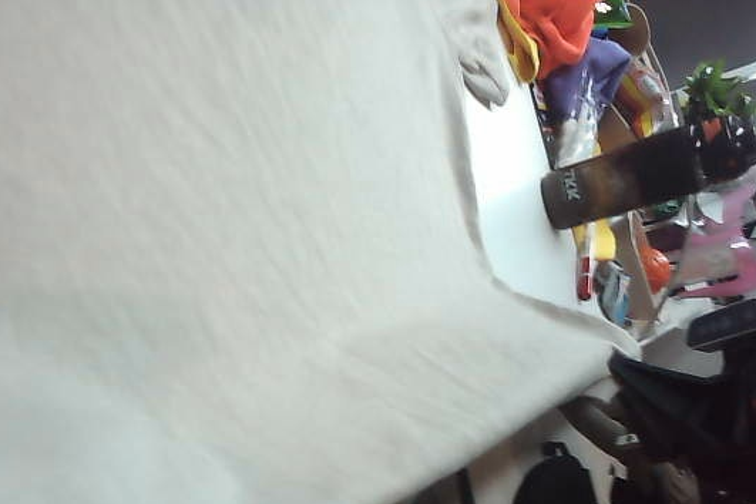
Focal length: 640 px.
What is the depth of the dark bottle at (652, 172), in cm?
67.0
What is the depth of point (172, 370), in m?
0.228
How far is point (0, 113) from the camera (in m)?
0.195
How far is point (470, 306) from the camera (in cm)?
44.2
